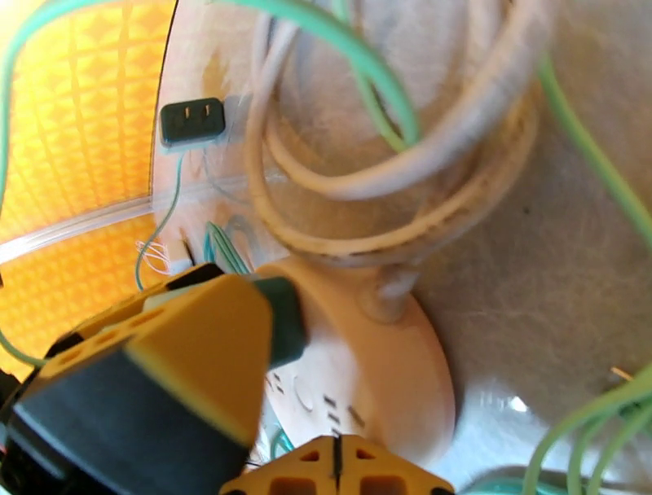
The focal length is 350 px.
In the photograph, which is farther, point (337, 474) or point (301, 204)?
point (301, 204)

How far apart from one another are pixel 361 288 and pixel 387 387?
0.03m

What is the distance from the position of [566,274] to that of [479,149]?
0.108 ft

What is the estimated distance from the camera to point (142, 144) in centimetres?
53.6

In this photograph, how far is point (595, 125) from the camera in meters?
0.05

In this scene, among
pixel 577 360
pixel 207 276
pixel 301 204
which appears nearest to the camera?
pixel 577 360

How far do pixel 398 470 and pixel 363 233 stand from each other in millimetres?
76

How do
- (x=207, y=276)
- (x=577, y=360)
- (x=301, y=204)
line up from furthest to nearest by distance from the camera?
1. (x=301, y=204)
2. (x=207, y=276)
3. (x=577, y=360)

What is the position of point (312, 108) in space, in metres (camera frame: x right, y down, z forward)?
(-0.010, -0.059, 0.120)

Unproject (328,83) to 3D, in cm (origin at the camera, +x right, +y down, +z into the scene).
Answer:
(-0.3, -6.4, 10.8)

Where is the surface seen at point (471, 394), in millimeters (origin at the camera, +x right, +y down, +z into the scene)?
(40, 39, 94)

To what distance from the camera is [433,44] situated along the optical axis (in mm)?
70

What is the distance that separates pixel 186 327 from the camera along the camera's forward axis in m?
0.06

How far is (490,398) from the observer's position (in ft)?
0.29

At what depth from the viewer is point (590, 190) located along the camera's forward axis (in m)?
0.05

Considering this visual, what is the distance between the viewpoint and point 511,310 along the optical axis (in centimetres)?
7.6

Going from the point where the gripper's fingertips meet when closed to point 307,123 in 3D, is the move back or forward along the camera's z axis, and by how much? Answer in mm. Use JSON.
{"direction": "forward", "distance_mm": 35}

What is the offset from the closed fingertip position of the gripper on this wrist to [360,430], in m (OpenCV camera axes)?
(0.004, -0.001, 0.003)

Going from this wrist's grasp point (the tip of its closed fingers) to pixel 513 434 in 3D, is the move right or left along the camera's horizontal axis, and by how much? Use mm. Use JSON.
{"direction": "right", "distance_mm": 50}

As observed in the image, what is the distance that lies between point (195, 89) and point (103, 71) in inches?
9.87

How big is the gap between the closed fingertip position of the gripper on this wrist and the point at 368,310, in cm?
3.8

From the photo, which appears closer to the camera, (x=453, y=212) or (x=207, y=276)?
(x=453, y=212)

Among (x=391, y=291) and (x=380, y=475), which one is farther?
(x=391, y=291)

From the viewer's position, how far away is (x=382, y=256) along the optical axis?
0.08 meters

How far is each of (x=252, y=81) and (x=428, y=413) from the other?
165mm

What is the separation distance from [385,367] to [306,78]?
10.6 cm

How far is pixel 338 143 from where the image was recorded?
113mm
